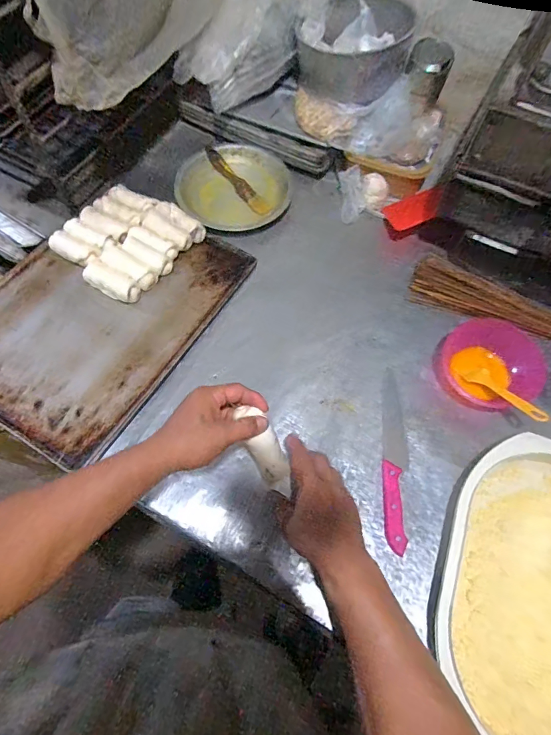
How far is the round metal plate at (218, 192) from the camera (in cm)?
77.2
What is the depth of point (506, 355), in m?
0.576
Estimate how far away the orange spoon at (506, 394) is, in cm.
57.1
